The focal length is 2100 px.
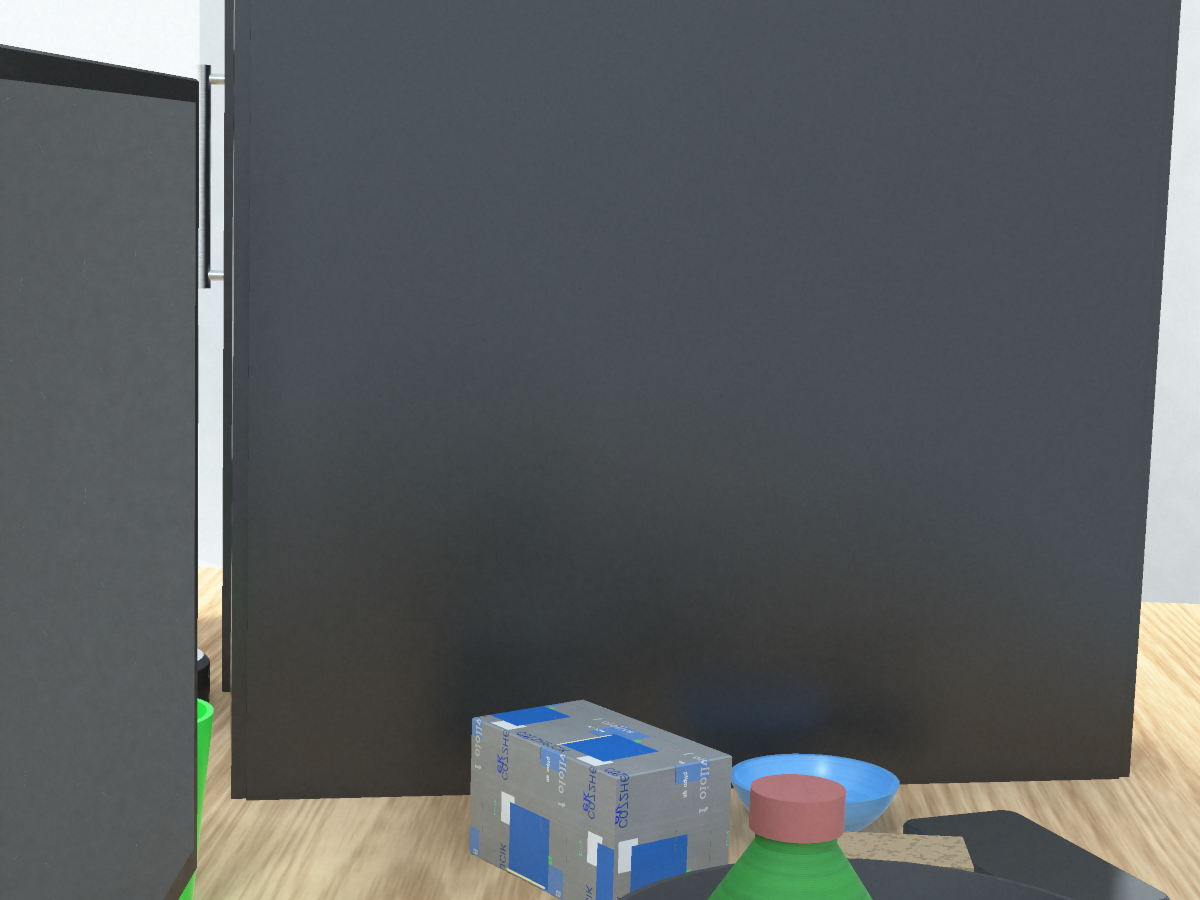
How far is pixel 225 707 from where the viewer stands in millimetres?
1356

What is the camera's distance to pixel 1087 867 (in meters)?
1.071

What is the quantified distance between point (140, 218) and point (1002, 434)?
2.116 ft

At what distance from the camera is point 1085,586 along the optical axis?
123.5 cm

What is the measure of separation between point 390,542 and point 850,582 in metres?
0.266

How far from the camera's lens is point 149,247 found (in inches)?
28.13

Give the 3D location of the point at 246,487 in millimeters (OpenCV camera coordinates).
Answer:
(-193, 20, 1144)

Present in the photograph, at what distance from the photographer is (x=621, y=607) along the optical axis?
3.895 ft

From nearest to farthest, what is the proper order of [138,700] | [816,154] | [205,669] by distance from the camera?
1. [138,700]
2. [816,154]
3. [205,669]

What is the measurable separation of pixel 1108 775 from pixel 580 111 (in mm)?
505

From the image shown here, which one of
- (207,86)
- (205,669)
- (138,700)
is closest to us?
(138,700)

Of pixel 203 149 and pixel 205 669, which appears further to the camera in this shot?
pixel 203 149

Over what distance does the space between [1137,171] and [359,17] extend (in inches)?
17.73

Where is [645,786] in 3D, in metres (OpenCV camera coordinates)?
(0.022, 0.159, 0.993)

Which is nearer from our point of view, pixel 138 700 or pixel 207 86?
pixel 138 700

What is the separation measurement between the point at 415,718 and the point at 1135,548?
43.5 centimetres

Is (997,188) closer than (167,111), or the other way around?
(167,111)

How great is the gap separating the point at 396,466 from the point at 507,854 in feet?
0.742

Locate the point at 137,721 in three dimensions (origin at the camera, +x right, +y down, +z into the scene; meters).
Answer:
(-0.158, 0.093, 0.718)

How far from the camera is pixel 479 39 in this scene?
1128 mm

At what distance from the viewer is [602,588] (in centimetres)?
118.4

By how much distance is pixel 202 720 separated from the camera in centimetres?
95.3

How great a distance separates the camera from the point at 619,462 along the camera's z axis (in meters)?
1.175
